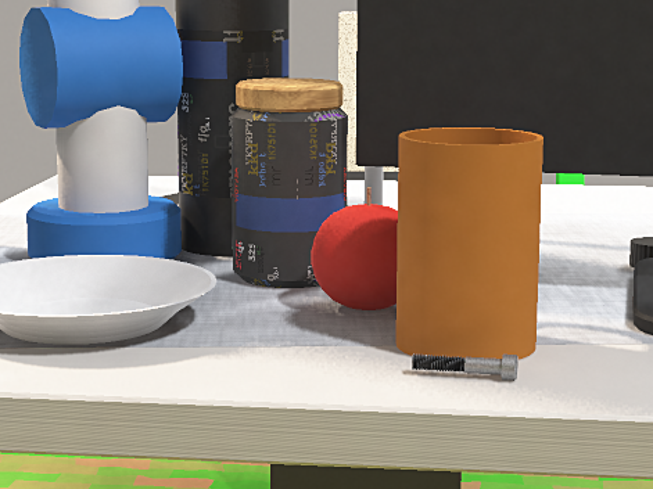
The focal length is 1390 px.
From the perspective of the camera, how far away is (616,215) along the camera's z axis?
1.092 m

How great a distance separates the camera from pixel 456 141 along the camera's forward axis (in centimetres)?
73.7

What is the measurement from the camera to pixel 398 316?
0.715 metres

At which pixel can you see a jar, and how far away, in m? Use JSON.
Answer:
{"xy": [284, 175], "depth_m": 0.827}

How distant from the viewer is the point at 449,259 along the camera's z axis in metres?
0.681

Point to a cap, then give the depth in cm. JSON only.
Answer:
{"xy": [652, 248], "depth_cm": 89.5}

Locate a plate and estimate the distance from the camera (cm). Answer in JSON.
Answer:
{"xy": [81, 295], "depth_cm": 80.6}

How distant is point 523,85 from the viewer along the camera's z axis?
0.806 meters

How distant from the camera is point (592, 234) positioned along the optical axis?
101.5cm

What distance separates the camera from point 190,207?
0.941 metres

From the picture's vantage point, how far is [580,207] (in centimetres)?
113.1

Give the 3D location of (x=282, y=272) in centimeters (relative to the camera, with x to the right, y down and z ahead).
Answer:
(-2.7, 1.7, 84.0)
